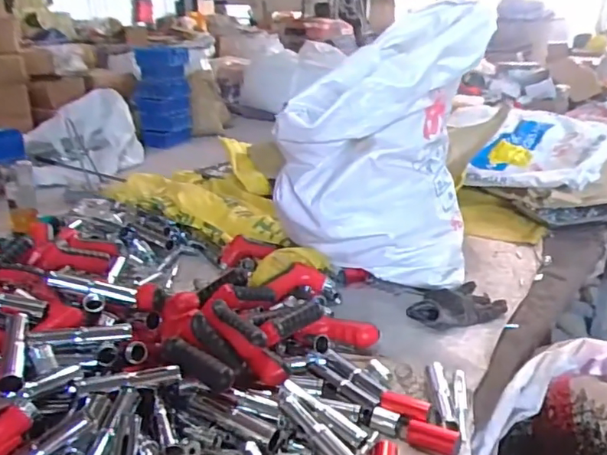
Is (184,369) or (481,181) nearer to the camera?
(184,369)

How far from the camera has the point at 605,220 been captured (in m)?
1.447

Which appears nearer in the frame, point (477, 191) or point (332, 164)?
point (332, 164)

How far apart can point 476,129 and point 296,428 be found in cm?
117.2

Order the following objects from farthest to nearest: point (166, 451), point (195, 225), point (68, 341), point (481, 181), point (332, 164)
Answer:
point (481, 181), point (195, 225), point (332, 164), point (68, 341), point (166, 451)

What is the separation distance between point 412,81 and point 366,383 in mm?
552

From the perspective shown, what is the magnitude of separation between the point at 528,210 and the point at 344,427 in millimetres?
1041

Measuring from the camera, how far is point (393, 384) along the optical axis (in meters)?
0.780

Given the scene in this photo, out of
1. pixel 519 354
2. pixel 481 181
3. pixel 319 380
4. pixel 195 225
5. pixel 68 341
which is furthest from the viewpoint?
pixel 481 181

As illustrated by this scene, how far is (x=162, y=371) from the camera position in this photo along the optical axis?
705mm

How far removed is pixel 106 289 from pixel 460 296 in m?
0.597

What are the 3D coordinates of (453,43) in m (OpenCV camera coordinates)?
(0.275, -0.338, 1.016)

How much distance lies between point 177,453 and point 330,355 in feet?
0.915

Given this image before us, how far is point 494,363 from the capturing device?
840 millimetres

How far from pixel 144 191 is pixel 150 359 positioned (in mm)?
842

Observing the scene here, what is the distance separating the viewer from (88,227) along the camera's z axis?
4.079 ft

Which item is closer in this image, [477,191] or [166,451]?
[166,451]

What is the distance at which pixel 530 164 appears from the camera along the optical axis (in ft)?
5.330

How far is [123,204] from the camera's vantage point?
144.9 cm

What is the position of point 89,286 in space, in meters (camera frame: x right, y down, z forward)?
(-0.306, 0.084, 0.779)

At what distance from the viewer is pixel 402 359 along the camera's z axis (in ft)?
2.848

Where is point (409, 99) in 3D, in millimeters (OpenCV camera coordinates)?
(196, -236, 1018)

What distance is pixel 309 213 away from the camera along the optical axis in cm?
105.4
